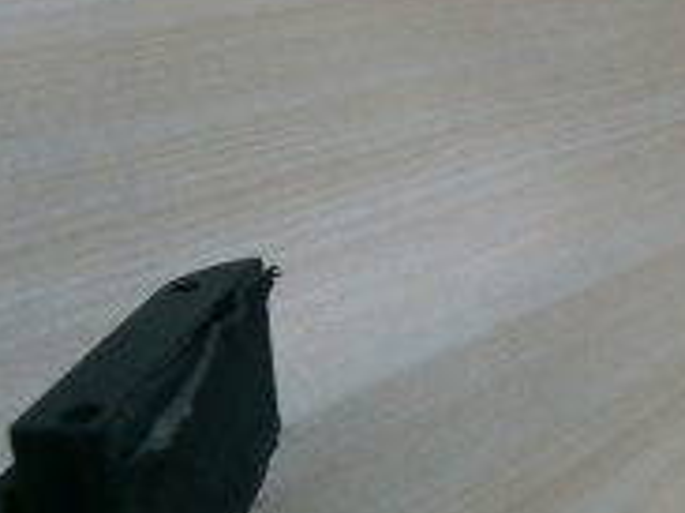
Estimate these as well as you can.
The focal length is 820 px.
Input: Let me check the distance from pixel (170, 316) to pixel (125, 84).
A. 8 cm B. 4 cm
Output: A
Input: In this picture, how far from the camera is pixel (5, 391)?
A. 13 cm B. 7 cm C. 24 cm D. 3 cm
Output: A
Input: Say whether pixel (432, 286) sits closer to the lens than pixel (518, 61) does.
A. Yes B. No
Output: A
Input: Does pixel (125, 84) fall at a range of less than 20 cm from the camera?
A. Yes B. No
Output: A
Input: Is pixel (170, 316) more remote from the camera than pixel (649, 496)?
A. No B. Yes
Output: A
